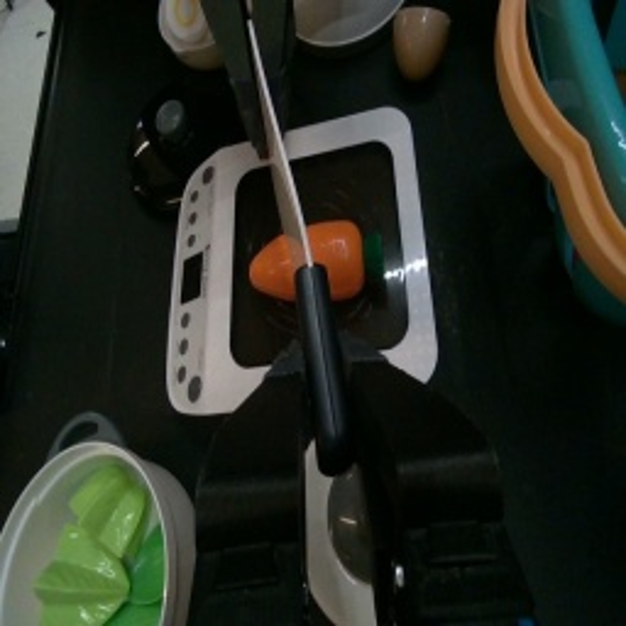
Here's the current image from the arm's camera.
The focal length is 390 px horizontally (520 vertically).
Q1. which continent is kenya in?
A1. kenya is in africa.

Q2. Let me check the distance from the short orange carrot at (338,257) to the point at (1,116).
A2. approximately 497mm

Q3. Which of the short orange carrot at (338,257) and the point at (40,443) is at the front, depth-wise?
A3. the short orange carrot at (338,257)

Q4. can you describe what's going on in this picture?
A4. a gripper is holding a black-handled knife over a plastic-looking orange carrot on a white-framed device with a dark top, with other kitchen things around on a dark surface.

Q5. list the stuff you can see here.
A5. i can see a knife, a toy carrot, a white-framed device with buttons, a bowl of green pieces, another pale bowl, a brownish egg-shaped cup, an orange-rimmed teal container and a black gripper.

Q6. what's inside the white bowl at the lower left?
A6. there are some green toy-like leafy pieces in the bowl.

